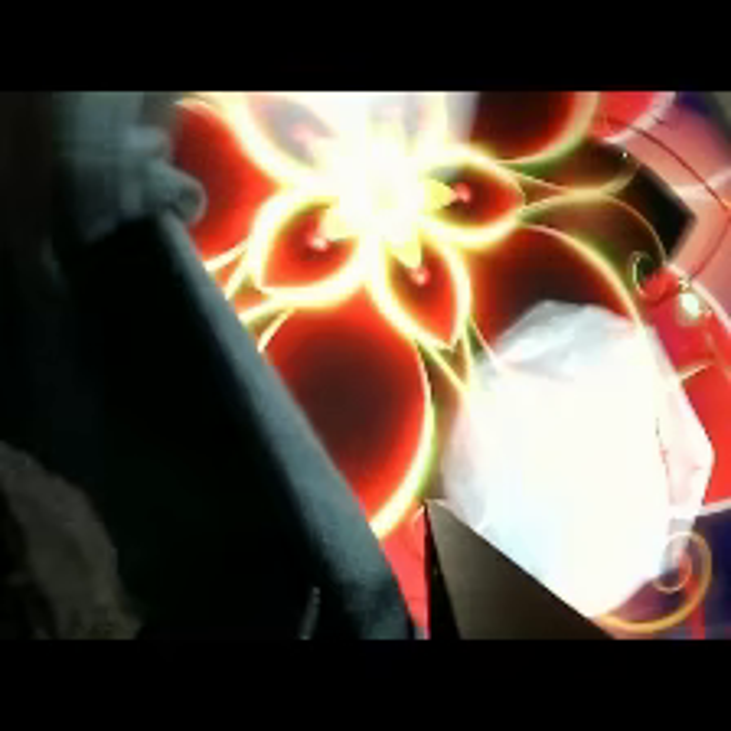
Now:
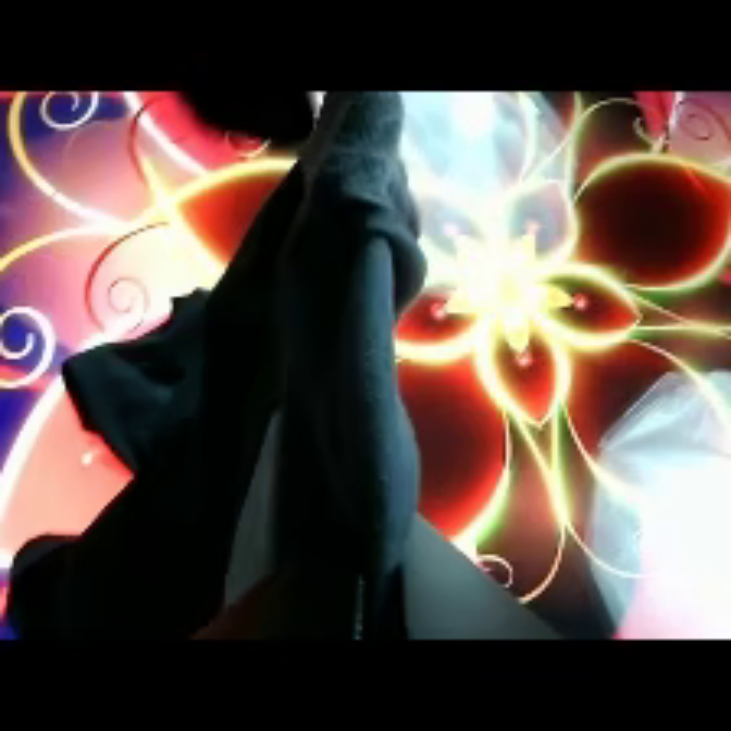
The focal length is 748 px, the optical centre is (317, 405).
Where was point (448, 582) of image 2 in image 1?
on the gripper
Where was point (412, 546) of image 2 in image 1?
on the gripper
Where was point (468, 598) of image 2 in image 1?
on the gripper
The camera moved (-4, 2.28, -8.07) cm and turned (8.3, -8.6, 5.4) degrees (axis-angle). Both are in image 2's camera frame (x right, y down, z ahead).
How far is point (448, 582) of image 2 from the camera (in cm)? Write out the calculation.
Same point in image 1: it moves with the camera, so can't triangulate
Depth ≈ 12.1 cm
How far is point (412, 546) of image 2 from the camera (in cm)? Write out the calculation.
Same point in image 1: it moves with the camera, so can't triangulate
Depth ≈ 13.5 cm
